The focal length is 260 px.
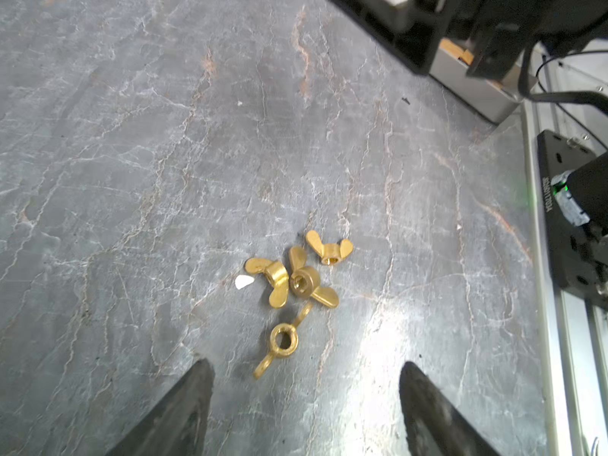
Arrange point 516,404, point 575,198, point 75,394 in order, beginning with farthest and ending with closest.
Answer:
point 575,198
point 516,404
point 75,394

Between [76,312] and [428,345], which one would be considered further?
[428,345]

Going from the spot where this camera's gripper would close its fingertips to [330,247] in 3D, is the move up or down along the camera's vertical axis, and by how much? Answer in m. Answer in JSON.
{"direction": "up", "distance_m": 0.036}

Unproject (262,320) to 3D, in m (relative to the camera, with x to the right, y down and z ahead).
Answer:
(-0.026, 0.055, 0.162)

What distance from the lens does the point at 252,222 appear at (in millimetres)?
189

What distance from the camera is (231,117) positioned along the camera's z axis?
229 mm

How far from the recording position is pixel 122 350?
141 mm

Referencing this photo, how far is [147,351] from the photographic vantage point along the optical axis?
14.3 centimetres

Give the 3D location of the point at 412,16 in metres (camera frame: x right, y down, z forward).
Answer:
(0.036, -0.066, 0.084)

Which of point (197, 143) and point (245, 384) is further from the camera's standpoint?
point (197, 143)

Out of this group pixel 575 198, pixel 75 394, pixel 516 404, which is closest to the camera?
pixel 75 394

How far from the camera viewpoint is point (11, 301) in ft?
0.459

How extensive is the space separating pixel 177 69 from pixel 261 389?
26.4 centimetres

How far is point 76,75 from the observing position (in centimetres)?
21.3

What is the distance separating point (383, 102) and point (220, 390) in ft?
0.953

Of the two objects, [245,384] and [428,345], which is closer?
[245,384]

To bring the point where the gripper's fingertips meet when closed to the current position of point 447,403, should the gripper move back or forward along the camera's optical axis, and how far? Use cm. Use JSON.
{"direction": "back", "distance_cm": 2.7}

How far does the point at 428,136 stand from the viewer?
27.3cm

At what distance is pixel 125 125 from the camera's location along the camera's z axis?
0.664 feet

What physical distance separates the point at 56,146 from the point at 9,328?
0.117 metres

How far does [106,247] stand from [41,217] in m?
0.045

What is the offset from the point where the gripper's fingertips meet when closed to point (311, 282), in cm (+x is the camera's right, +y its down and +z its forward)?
(0.5, -1.7, 6.6)

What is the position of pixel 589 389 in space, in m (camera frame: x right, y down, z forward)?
(0.210, 0.111, 0.187)

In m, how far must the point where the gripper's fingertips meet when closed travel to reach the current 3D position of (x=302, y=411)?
0.070

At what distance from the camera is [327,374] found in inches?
6.16

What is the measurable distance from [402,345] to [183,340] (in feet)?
0.459

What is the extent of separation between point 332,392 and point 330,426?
16mm
